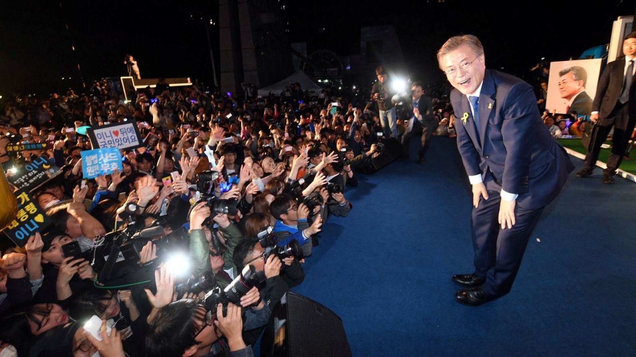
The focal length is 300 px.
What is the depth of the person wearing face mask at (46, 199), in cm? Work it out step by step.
Edges: (39, 205), (56, 196)
Actual size ≈ 22.1 cm
Size in pixels = sqrt((56 - 39)^2 + (205 - 196)^2) = 19 px
Distance = focal length * actual size / size in pixels = 300 * 22.1 / 19 = 348.9 cm
